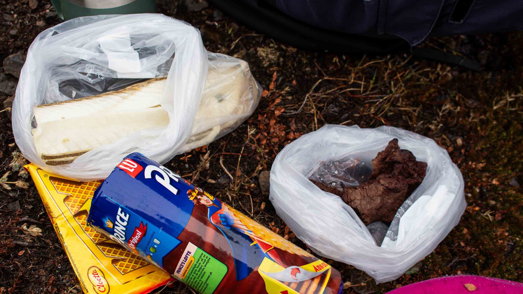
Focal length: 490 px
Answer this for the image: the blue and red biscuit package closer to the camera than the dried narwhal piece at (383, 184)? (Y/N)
Y
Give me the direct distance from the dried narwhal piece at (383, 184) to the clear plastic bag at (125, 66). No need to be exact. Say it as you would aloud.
two hundred fifty-one millimetres
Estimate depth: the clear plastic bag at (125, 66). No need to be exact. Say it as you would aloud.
four hundred forty-two millimetres
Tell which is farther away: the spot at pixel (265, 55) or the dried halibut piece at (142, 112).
the spot at pixel (265, 55)
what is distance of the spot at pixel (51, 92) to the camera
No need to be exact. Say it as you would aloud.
four hundred thirty-five millimetres
